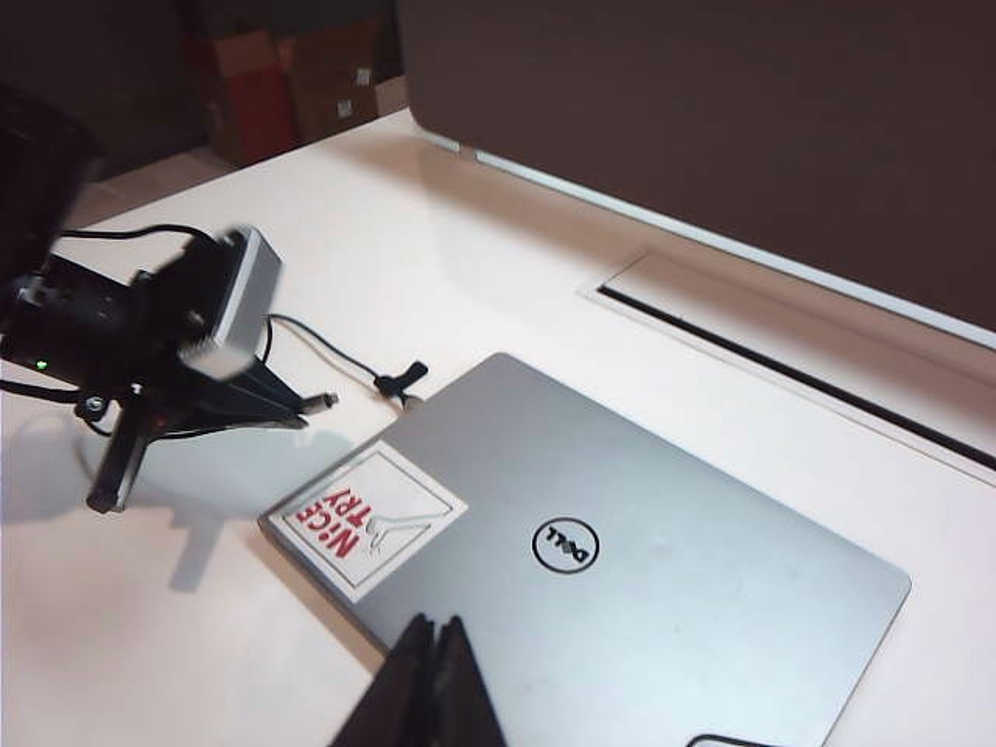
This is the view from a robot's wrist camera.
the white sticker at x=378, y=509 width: 9 cm.
